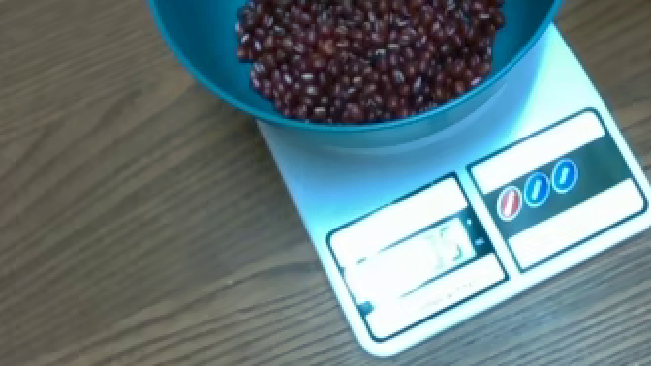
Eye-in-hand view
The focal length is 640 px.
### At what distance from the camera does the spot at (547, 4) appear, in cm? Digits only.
23.9

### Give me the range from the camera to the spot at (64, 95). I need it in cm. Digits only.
37.4

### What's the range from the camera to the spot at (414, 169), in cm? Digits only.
29.9

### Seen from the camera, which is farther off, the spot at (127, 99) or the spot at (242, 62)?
spot at (127, 99)

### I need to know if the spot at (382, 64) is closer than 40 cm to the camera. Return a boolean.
True

